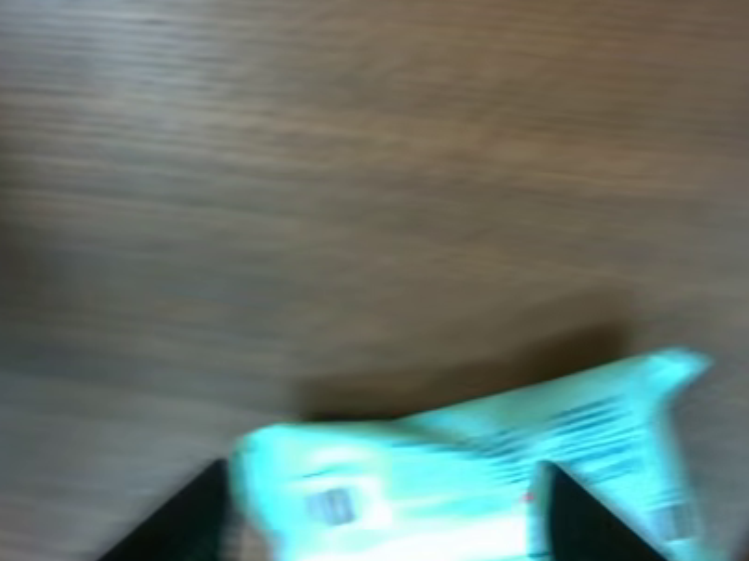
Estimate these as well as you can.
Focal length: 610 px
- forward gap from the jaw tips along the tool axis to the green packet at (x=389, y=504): 5.0 centimetres.
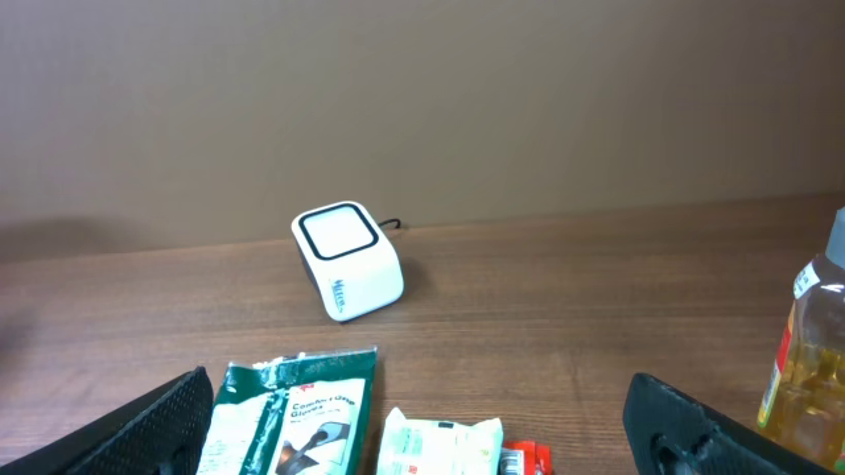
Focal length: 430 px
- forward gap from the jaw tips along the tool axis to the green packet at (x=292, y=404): 17.3 centimetres.
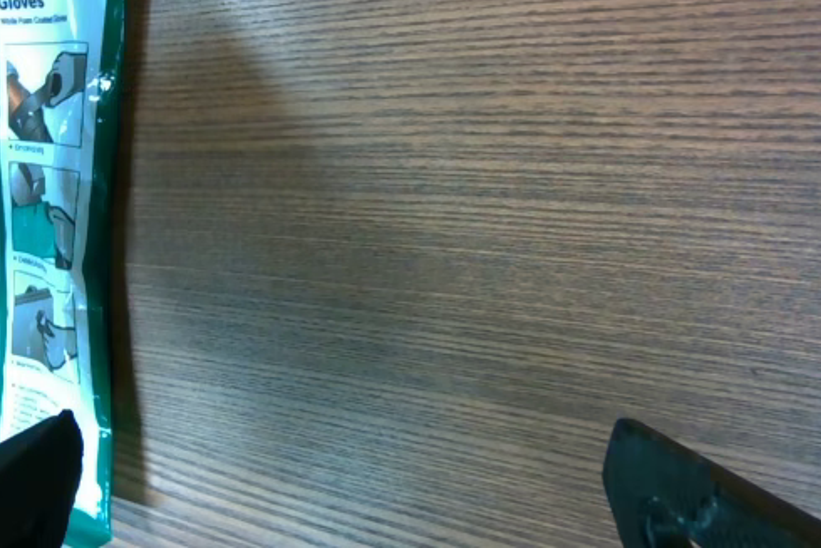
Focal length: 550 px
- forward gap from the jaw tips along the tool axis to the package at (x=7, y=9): 16.0 centimetres.
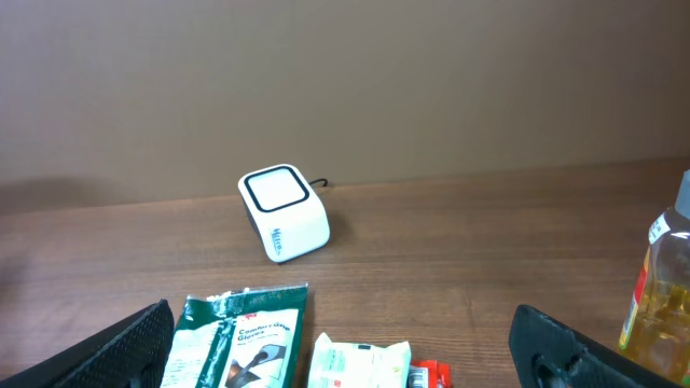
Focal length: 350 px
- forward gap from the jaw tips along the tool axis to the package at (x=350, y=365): 11.7 centimetres.
